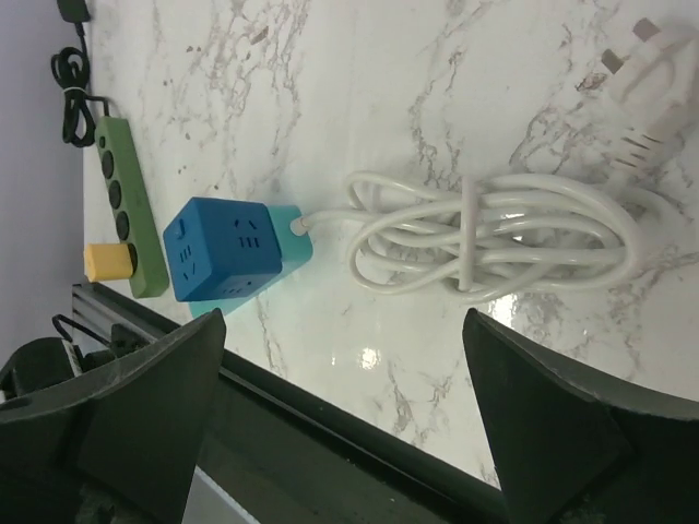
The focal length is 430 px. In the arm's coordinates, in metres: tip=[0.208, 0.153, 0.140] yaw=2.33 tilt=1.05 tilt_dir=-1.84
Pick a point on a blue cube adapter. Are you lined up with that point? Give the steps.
Blue cube adapter: at (229, 248)
Where the gripper would land if lowered vertically: (479, 296)
Gap right in the picture: about -0.154 m
Gap up in the picture: about 0.028 m
Picture right, in the arm's axes = (cos(yaw), sin(yaw)) = (cos(2.33), sin(2.33)) = (-0.688, 0.725)
Picture up, in the arm's axes = (-sin(yaw), cos(yaw)) = (-0.725, -0.688)
Move = gap right * picture right + gap up * picture up = -0.154 * (-0.688, 0.725) + 0.028 * (-0.725, -0.688) = (0.086, -0.131) m
Goal = tip + move = (0.208, 0.153) + (0.086, -0.131) = (0.294, 0.022) m
Distance to move = sqrt(0.086^2 + (-0.131)^2) = 0.157 m
Lined up (within 0.02 m)? 0.157 >= 0.02, so no
